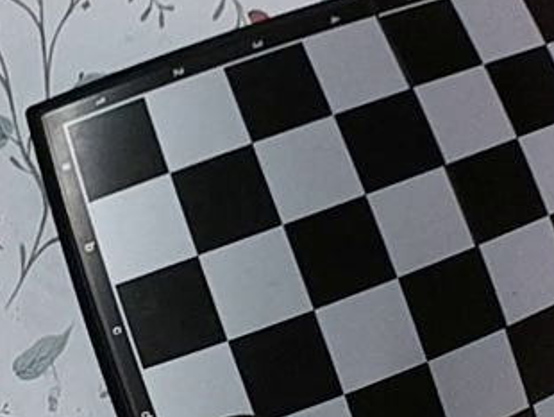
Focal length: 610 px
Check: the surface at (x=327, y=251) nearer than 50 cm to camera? Yes
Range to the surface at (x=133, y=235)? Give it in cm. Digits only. 21.2
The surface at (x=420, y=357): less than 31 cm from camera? Yes
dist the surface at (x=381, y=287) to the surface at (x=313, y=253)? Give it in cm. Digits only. 2.7
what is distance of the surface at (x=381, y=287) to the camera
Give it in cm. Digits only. 21.0
